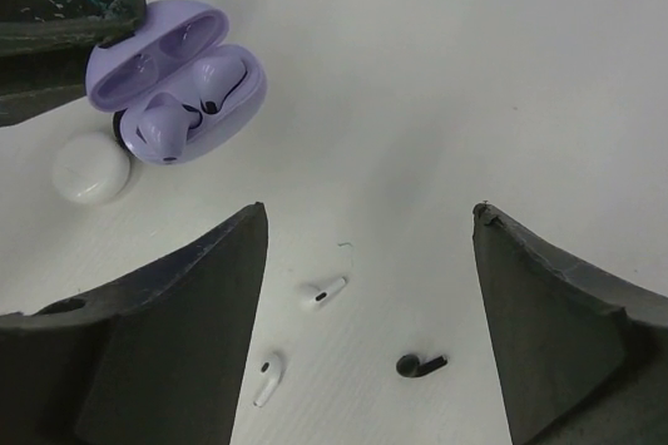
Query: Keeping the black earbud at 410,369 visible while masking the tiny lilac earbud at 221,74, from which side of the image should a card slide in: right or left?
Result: Left
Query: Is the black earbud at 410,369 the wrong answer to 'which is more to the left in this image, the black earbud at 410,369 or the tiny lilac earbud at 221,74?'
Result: Yes
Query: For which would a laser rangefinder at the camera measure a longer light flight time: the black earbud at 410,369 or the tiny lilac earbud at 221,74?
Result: The black earbud
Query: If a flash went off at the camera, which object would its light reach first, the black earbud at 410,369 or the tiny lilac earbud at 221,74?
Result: The tiny lilac earbud
